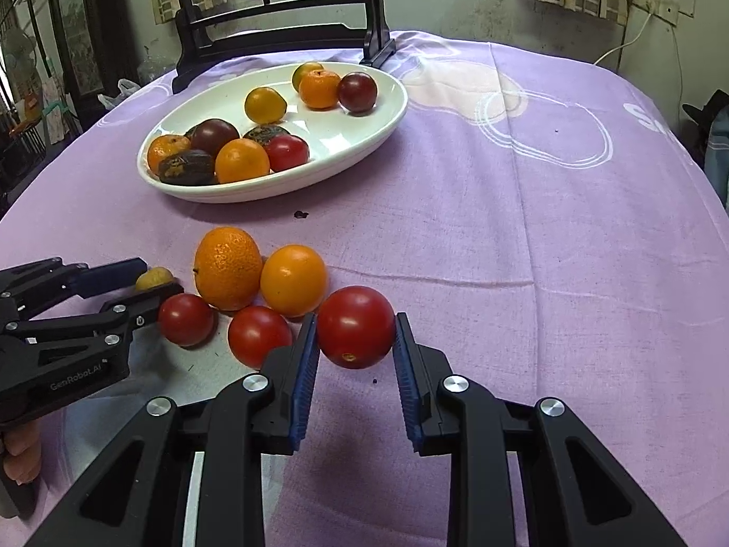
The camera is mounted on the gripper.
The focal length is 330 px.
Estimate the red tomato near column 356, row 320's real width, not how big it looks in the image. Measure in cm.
2.7 cm
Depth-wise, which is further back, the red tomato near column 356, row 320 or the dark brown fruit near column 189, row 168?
The dark brown fruit
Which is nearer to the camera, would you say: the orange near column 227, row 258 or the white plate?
The orange
